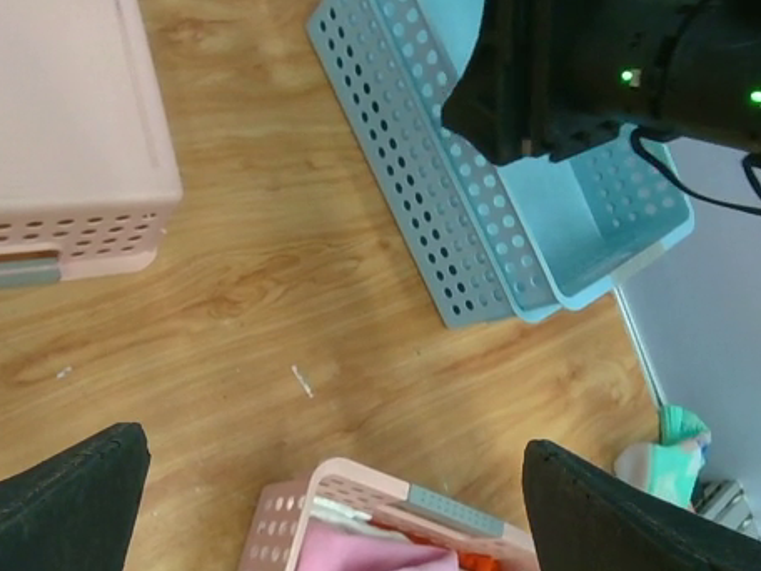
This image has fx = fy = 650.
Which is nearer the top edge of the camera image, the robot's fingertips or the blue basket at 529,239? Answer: The blue basket at 529,239.
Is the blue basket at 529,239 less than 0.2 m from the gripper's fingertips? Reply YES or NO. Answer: NO.
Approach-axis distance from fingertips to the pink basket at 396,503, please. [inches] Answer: Around 4.2 in.
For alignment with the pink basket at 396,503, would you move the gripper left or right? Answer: Right.
